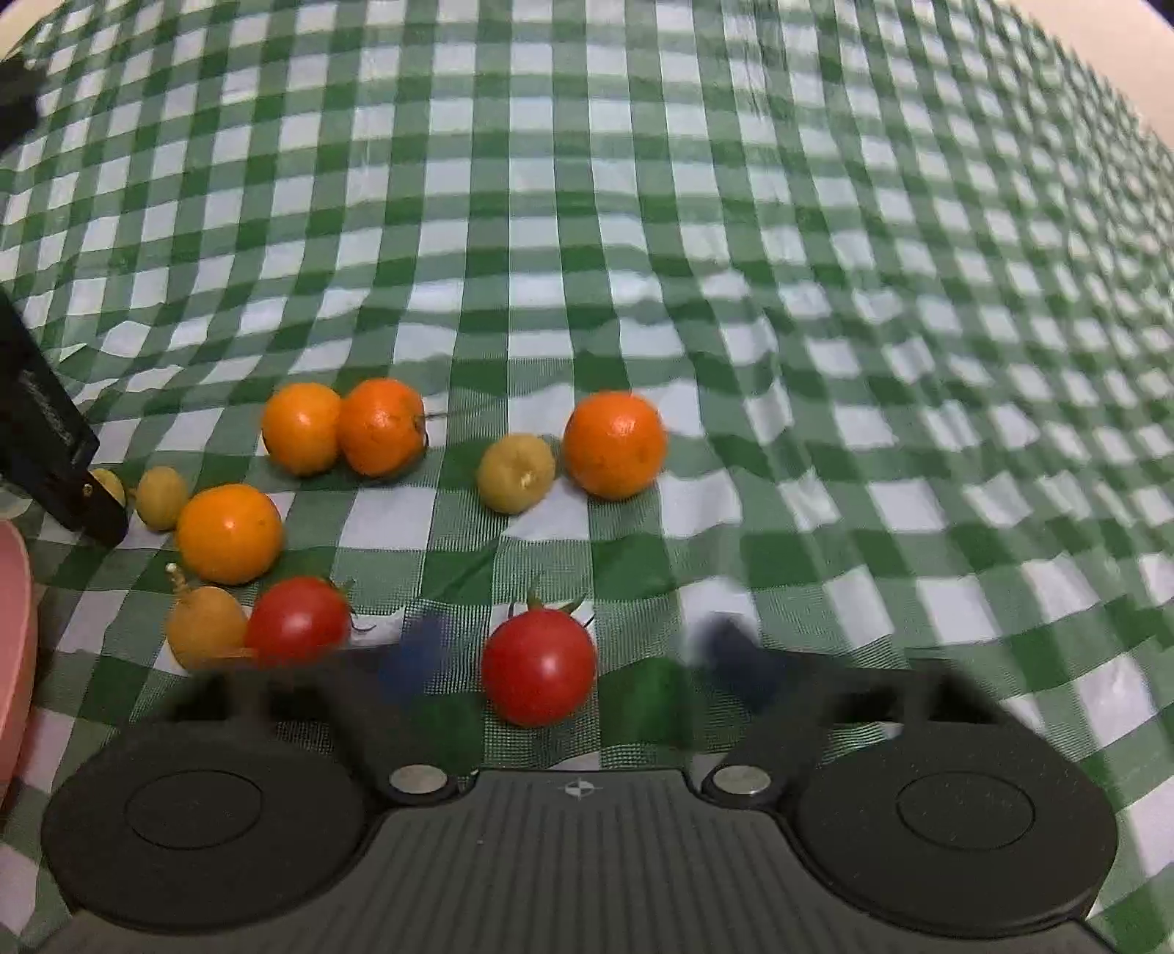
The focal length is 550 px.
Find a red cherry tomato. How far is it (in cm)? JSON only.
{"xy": [540, 666], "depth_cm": 12.3}
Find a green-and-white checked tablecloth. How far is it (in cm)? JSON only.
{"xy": [661, 221], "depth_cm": 34.5}
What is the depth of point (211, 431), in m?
0.217
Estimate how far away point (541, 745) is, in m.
0.124
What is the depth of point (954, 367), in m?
0.277
